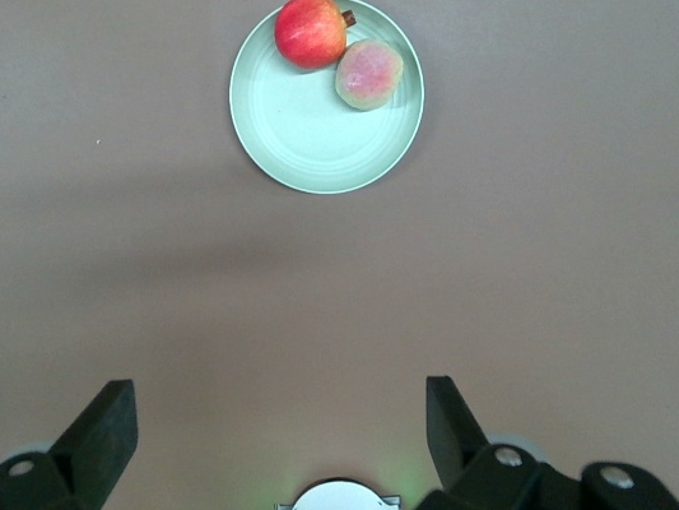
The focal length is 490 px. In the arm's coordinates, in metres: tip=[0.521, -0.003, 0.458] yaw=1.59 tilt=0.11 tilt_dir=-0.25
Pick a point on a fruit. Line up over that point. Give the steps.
Fruit: at (308, 28)
Going straight down, the gripper lands at: (311, 176)
Error right in the image ≈ 0.000 m
Error up in the image ≈ 0.163 m
Image right, in the arm's axes = (cos(yaw), sin(yaw)) = (cos(1.59), sin(1.59)) = (-0.019, 1.000)
Image up, in the arm's axes = (-sin(yaw), cos(yaw)) = (-1.000, -0.019)
Move = error right * image right + error up * image up = 0.000 * (-0.019, 1.000) + 0.163 * (-1.000, -0.019) = (-0.163, -0.003) m
New position = tip + move = (0.521, -0.003) + (-0.163, -0.003) = (0.358, -0.006) m
Length of the move = sqrt((-0.163)^2 + (-0.003)^2) = 0.163 m
Lined up before moving (within 0.02 m)? 0.163 >= 0.02, so no
